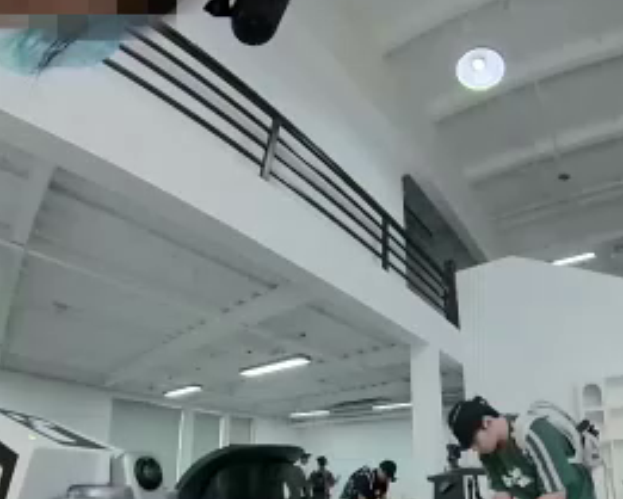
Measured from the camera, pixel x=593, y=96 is 318cm away.
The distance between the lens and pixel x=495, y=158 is 402cm.
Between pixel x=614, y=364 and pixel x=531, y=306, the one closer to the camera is pixel x=614, y=364.
